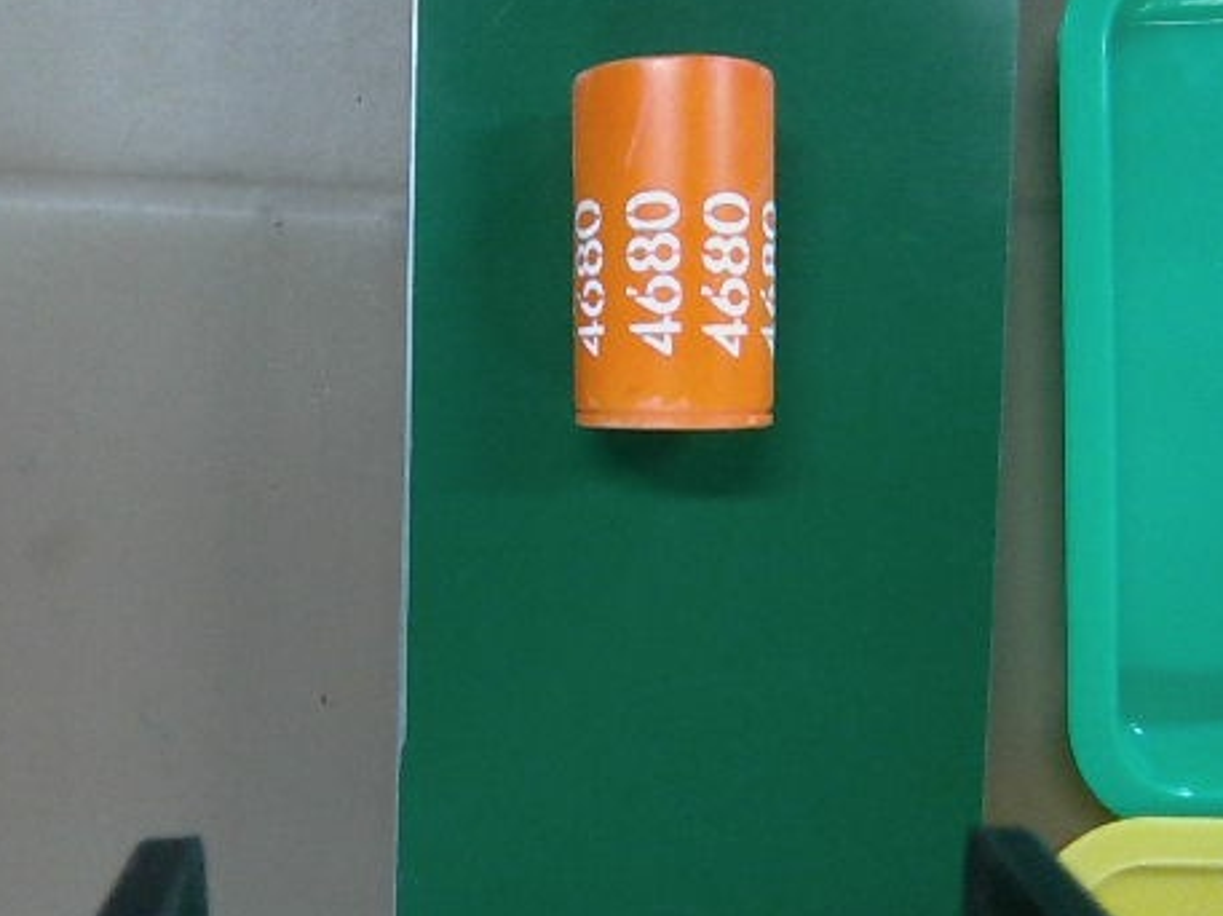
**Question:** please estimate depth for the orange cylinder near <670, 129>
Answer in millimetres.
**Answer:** 267 millimetres

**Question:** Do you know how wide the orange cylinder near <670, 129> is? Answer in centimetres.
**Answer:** 4.5 centimetres

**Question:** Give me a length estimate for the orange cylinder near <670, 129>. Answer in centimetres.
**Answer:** 8.0 centimetres

